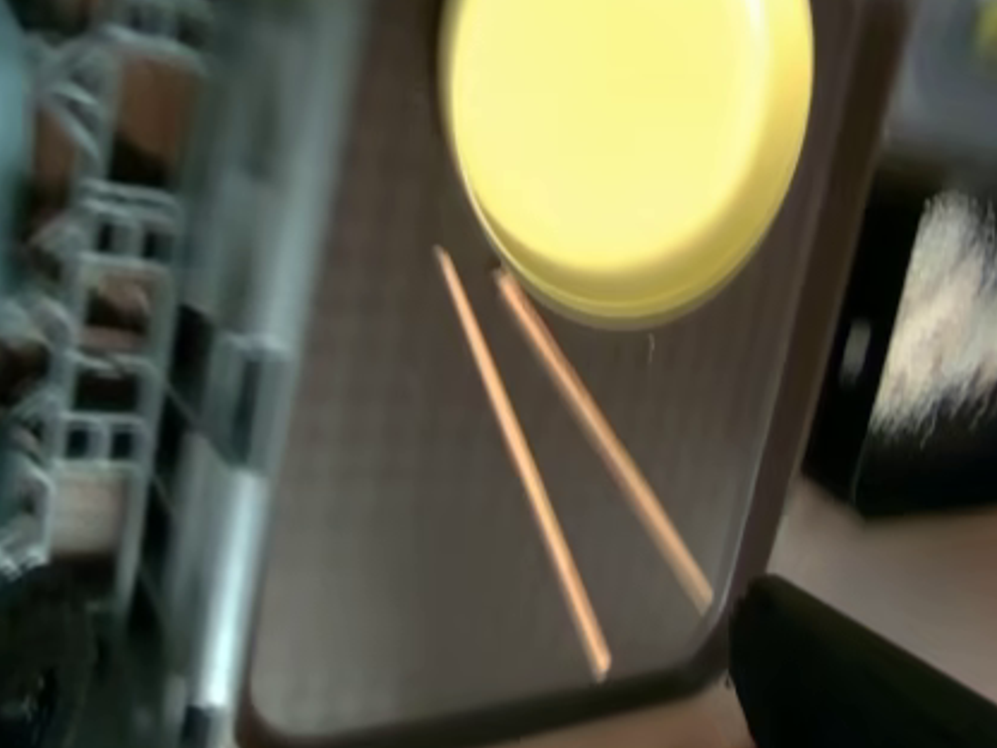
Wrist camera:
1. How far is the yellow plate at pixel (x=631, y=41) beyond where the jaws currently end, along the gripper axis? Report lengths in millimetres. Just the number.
273
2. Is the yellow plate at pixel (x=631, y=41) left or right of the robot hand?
right
